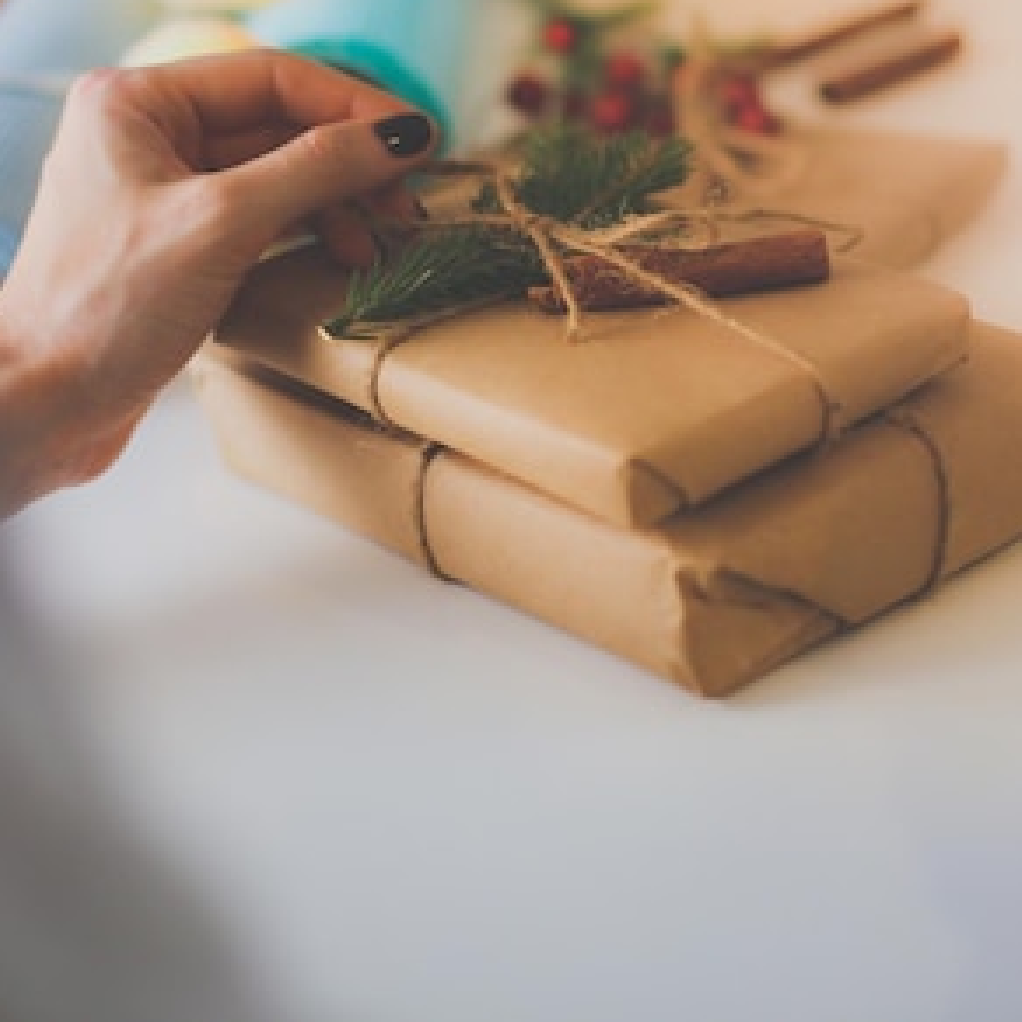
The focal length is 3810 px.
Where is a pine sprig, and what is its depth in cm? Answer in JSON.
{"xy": [502, 250], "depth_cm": 94.4}
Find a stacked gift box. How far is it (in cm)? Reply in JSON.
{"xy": [666, 449], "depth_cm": 86.1}
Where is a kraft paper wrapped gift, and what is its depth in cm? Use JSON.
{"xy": [719, 547], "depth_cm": 87.2}
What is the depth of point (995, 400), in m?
0.92
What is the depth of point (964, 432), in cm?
90.7
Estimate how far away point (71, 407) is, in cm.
95.2
